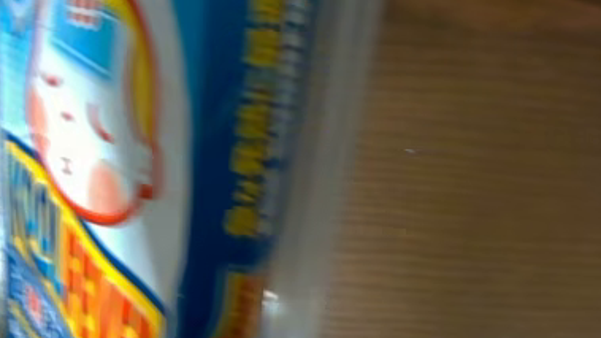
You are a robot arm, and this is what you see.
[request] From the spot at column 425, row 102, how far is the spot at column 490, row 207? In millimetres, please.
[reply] It's about 54 millimetres.
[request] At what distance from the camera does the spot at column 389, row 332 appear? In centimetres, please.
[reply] Approximately 22.7 centimetres.
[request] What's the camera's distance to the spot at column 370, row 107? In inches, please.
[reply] That's 7.7 inches.
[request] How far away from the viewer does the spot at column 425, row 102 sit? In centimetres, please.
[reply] 20.0 centimetres, roughly.
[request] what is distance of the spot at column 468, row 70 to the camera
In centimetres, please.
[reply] The camera is 20.0 centimetres from the spot at column 468, row 70.
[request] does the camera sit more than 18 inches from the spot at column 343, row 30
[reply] no
